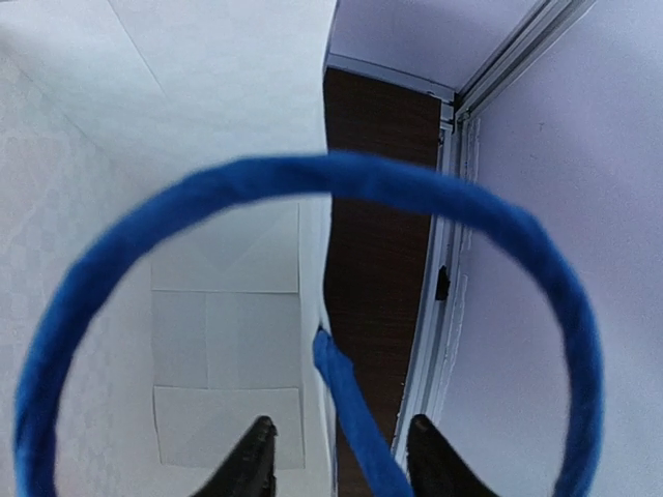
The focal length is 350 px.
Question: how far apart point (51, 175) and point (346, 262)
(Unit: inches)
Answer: Around 10.9 inches.

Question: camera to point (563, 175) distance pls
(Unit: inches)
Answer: Estimated at 10.0 inches.

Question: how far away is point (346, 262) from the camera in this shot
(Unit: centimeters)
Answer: Its depth is about 35.8 centimeters.

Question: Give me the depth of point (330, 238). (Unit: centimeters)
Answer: Depth: 36.0 centimeters.

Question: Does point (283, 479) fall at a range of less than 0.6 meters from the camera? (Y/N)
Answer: Y

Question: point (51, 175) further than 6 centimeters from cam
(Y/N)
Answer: Y

